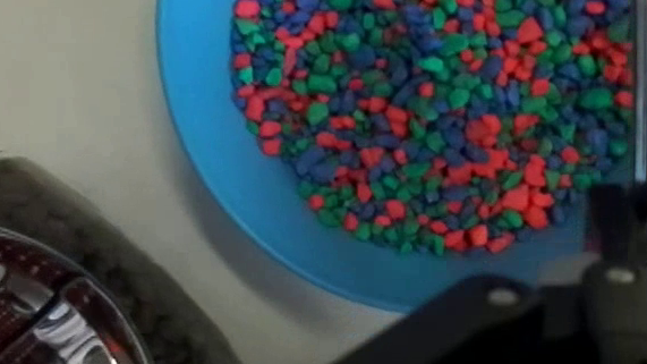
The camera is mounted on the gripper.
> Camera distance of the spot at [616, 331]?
102 mm.
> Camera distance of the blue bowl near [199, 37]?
288 mm.
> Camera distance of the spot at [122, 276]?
295 mm.
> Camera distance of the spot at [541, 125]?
283 mm.
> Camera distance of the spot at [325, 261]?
288 mm.
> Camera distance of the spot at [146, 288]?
298 mm.
